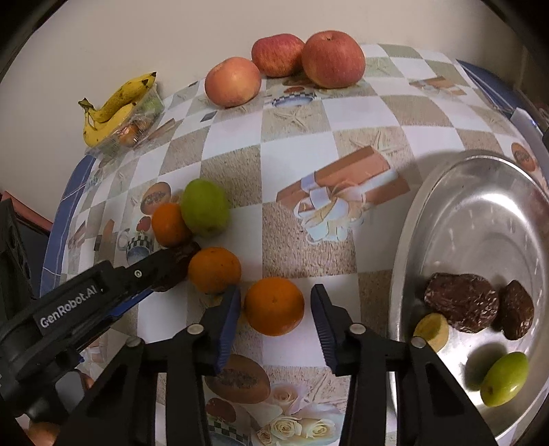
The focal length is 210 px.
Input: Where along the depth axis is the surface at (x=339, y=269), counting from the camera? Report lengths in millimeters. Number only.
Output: 135
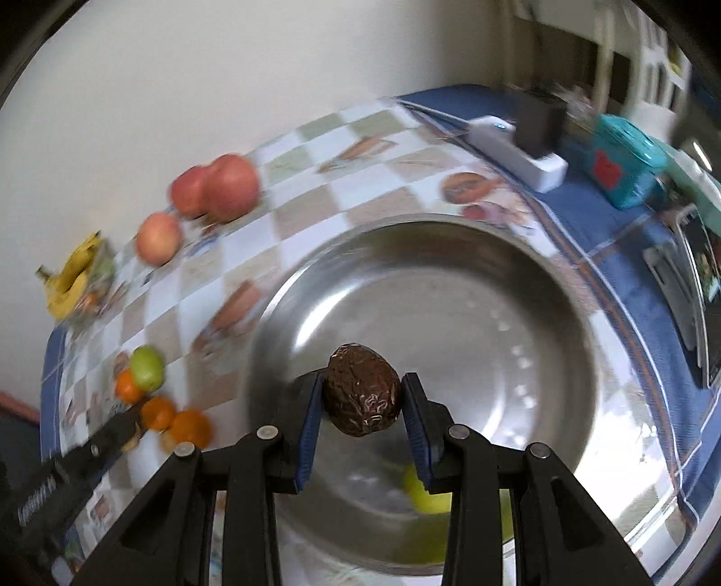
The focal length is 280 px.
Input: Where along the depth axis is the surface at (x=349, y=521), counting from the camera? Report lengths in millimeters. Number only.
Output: 138
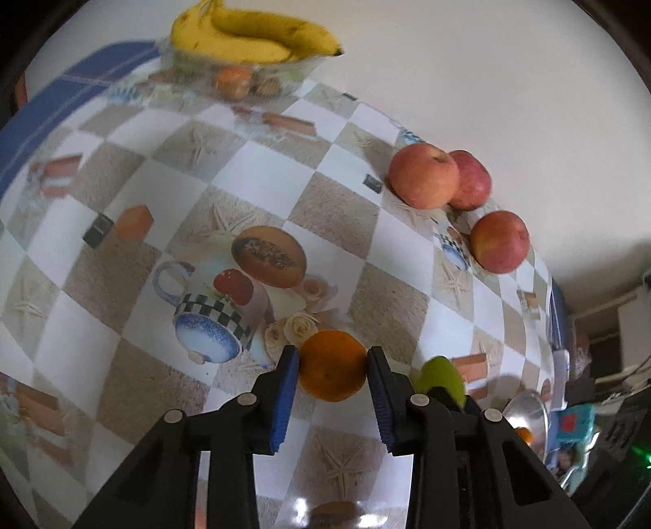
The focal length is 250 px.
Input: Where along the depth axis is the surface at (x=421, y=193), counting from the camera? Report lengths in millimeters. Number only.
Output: 211
